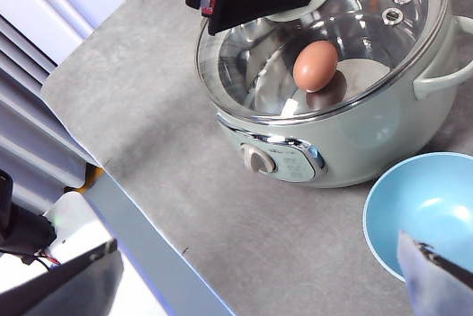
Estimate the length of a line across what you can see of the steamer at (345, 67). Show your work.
True span ≈ 21.6 cm
Opposite edges: (226, 134), (449, 10)
Apparent span = √((449 - 226)² + (134 - 10)²) = 255 px
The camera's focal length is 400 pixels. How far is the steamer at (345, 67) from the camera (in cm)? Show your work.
Depth = focal length · true span / apparent span = 400 · 21.6 / 255 = 33.9 cm
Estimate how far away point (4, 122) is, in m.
1.432
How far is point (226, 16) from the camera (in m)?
0.361
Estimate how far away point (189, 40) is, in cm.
67.9
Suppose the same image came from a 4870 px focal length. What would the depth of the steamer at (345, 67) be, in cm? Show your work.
Depth = focal length · true span / apparent span = 4870 · 21.6 / 255 = 412.5 cm
